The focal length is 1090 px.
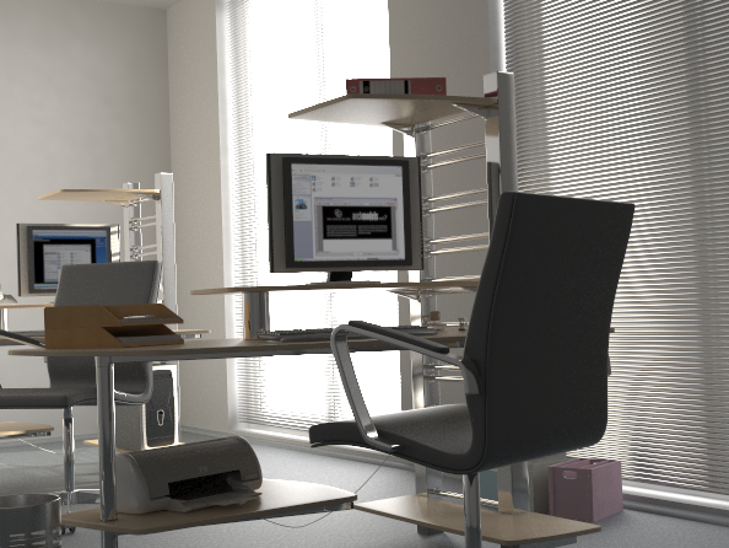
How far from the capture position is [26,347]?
7309 millimetres

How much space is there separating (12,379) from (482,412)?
559 centimetres

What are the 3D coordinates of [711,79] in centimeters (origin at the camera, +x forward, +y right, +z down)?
(391, 127, -71)

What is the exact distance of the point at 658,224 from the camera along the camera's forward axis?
413 centimetres

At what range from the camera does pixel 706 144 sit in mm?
3924

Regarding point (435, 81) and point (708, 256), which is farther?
point (708, 256)

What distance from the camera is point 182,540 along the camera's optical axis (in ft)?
13.1

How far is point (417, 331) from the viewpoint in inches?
118

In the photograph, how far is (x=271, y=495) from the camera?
3.18 metres

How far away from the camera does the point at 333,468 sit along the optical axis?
5578 millimetres

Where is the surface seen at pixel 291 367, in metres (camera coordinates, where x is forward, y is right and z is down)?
(6.60, -0.44, 0.57)

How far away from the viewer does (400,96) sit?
3.39 metres

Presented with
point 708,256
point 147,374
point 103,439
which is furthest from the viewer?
point 147,374

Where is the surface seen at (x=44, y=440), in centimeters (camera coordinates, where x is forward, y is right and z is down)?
(732, -209, 109)

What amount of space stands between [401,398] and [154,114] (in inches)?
133

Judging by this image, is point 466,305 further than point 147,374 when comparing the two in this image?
Yes

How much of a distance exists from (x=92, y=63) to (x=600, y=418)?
5865 millimetres

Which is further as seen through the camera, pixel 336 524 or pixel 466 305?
pixel 466 305

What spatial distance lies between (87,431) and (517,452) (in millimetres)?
5627

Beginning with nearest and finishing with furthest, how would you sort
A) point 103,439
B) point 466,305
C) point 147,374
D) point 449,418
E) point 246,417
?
point 449,418, point 103,439, point 147,374, point 466,305, point 246,417

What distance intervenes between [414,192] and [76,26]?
473 centimetres

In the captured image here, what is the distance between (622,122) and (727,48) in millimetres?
556

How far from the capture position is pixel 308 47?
21.1 feet
